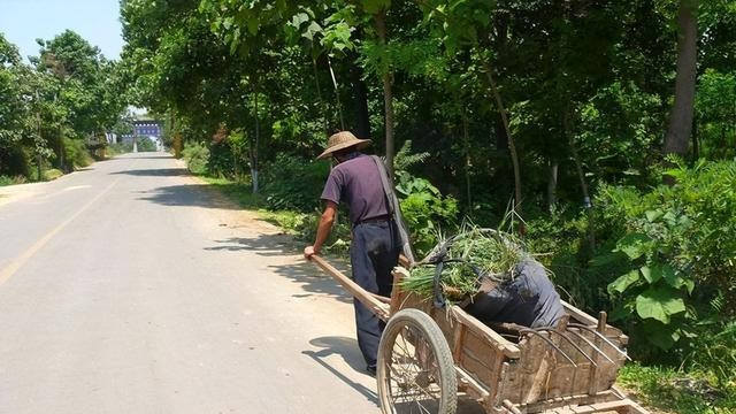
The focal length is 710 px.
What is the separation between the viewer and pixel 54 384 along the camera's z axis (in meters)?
5.16

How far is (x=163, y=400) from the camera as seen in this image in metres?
4.86

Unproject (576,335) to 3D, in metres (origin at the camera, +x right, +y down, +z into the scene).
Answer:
(1.13, 0.70, 3.84)

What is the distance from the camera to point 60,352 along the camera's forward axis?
5.93 meters

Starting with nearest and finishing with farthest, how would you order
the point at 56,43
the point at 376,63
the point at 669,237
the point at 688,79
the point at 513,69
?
the point at 669,237
the point at 688,79
the point at 376,63
the point at 513,69
the point at 56,43

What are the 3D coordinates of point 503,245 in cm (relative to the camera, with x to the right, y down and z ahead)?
(82, 23, 427)

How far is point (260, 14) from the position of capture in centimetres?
625

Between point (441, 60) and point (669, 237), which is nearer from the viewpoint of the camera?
point (669, 237)

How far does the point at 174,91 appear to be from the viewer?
2169 cm

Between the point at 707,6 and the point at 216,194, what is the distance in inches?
792

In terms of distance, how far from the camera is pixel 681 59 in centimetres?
736

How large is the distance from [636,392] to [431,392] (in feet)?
5.92

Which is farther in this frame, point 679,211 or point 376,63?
point 376,63

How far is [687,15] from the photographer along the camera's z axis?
727cm

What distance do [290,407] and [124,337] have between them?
2319 millimetres

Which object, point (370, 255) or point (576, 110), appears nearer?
point (370, 255)

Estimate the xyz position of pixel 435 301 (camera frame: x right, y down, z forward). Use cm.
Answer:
(40, 57, 423)

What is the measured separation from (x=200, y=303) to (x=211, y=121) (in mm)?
18770

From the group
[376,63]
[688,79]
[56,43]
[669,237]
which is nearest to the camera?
[669,237]

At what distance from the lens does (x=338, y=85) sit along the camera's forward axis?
57.7 feet

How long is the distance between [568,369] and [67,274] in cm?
760

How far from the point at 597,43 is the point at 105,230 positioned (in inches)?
393

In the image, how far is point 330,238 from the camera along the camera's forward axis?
40.5 feet
